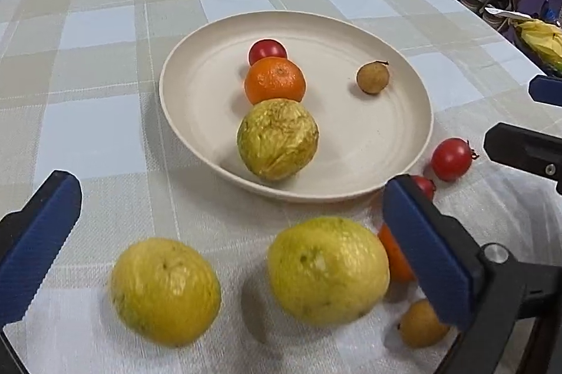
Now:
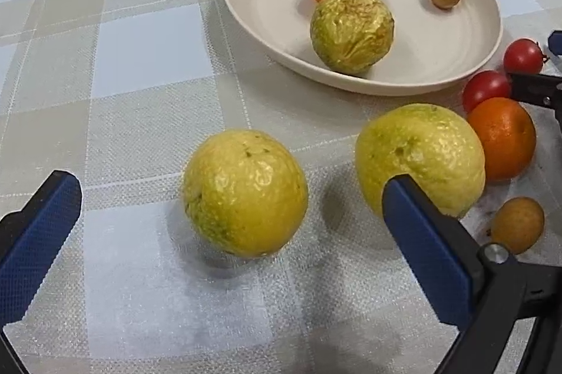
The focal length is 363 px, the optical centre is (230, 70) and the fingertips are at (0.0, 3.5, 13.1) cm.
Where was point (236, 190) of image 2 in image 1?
[152, 297]
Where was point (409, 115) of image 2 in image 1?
[315, 227]
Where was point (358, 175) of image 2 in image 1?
[269, 276]
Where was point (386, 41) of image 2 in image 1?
[308, 153]
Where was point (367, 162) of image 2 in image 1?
[276, 266]
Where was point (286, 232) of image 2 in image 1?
[196, 332]
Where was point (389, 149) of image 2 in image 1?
[295, 257]
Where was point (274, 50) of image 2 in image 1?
[200, 157]
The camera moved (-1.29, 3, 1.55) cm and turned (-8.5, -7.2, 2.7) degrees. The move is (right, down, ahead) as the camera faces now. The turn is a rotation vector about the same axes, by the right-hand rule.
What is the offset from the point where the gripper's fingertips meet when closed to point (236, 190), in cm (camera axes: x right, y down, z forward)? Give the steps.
Same point in image 1: (152, 297)
Lens distortion: too large to triangulate
Depth ≈ 12.1 cm
Right of the camera ≈ 0.2 cm
Down from the camera ≈ 4.2 cm
From the fingertips = (right, down, depth) − fingertips = (0.2, 4.2, 12.1) − (0.0, 3.5, 13.1) = (0.2, 0.7, -1.0) cm
Between the fingers? yes
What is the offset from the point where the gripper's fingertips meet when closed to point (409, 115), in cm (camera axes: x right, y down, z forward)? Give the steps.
Same point in image 1: (315, 227)
Lens distortion: too large to triangulate
Depth ≈ 12.8 cm
Right of the camera ≈ 6.9 cm
Down from the camera ≈ 1.8 cm
From the fingertips = (right, down, depth) − fingertips = (6.9, 1.8, 12.8) − (0.0, 3.5, 13.1) = (6.9, -1.7, -0.3) cm
Between the fingers? no
